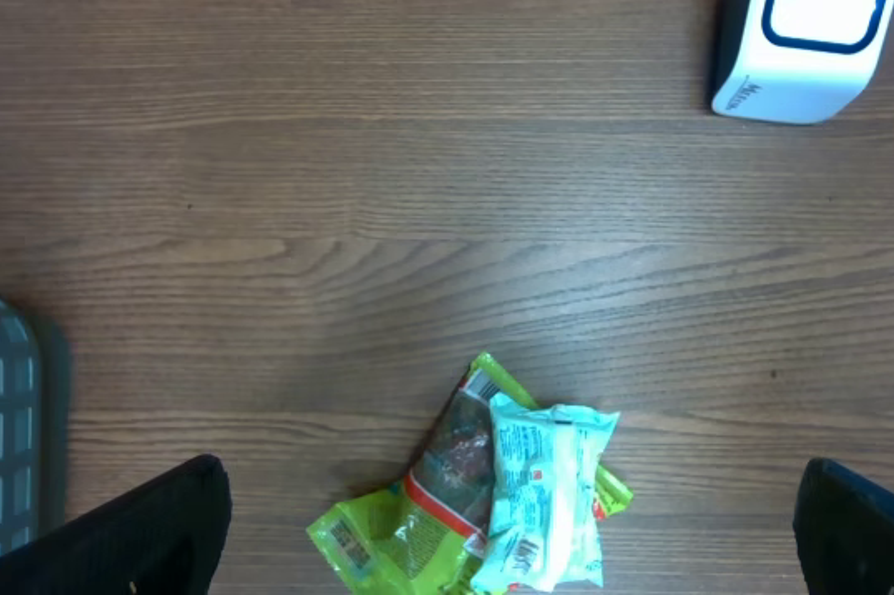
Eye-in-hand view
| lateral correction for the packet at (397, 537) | Left. |
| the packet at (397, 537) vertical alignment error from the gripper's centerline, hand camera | Down: 8.2 in. |
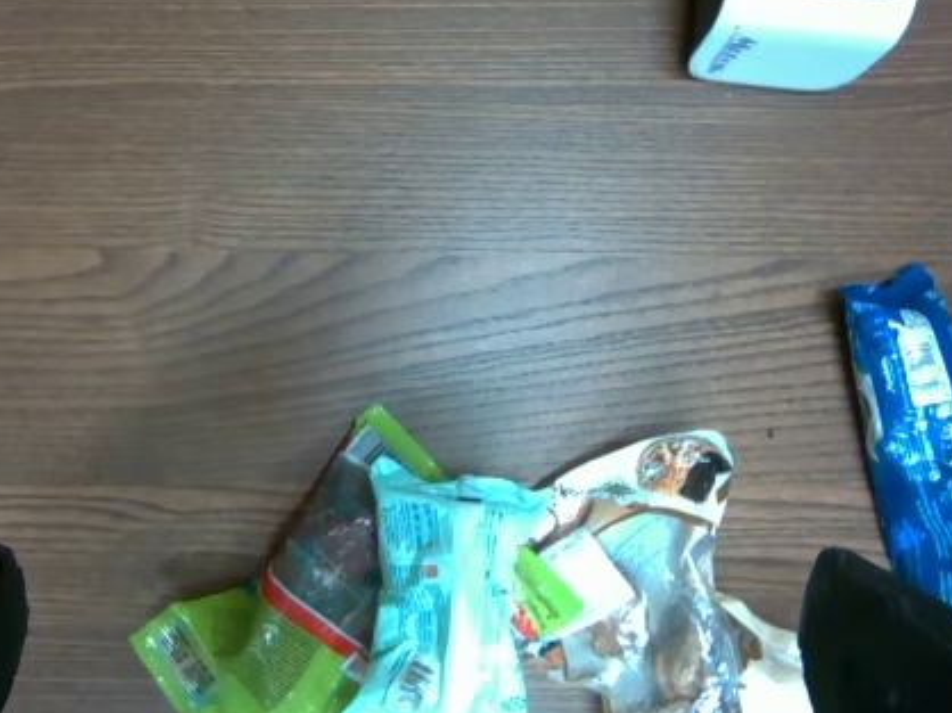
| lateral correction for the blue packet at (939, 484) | Right. |
